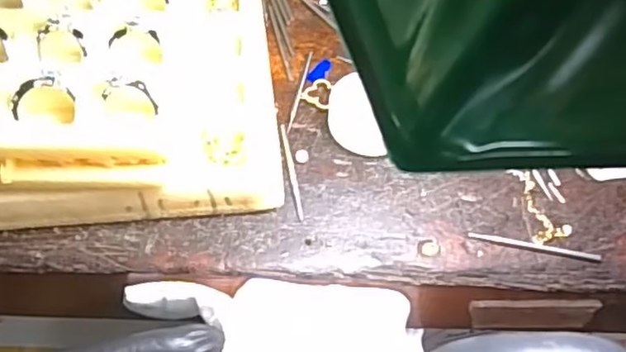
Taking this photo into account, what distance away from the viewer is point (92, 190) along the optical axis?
0.203 meters

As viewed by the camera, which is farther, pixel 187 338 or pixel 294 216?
pixel 294 216

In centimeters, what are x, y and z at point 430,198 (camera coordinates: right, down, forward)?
(4.2, 0.8, 22.6)

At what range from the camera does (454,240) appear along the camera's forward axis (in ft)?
0.714

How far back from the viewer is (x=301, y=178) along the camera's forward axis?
0.229 metres

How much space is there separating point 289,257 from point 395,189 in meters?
0.047

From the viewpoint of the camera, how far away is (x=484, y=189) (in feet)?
0.753

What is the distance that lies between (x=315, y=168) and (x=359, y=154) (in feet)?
0.059

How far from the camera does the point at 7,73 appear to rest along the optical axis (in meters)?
0.204

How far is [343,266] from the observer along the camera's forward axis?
0.692ft

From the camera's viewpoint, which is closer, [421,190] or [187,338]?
[187,338]

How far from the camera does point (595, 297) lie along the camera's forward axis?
21.5cm

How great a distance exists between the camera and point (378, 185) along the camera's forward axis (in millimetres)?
229

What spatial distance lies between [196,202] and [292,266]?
3.9 centimetres

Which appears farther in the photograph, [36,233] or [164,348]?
[36,233]

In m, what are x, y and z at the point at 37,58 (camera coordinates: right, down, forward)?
(-0.093, -0.040, 0.212)

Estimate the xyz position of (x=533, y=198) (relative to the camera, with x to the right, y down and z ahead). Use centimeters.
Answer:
(8.0, 0.8, 22.8)

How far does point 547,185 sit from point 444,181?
0.038 metres

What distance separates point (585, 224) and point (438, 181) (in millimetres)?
54

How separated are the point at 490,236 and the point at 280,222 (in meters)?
0.074

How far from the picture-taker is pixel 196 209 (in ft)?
0.701
